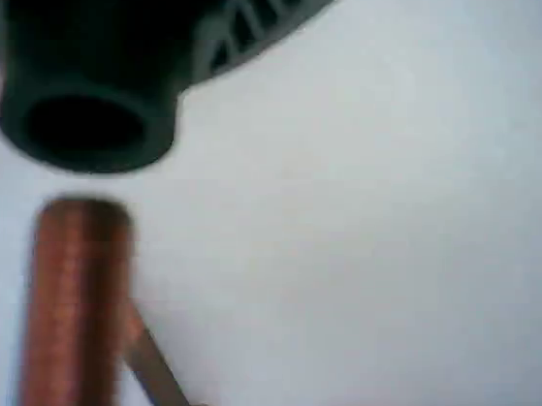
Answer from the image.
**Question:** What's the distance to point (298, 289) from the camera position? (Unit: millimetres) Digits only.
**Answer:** 250

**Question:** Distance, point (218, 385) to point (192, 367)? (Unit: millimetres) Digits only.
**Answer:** 16

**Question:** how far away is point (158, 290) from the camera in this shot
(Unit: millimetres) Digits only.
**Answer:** 244

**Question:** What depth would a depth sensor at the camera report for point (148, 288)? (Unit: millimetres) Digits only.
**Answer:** 244

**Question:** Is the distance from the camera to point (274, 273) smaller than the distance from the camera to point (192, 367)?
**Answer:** no

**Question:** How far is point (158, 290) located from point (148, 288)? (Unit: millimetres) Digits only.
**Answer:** 6

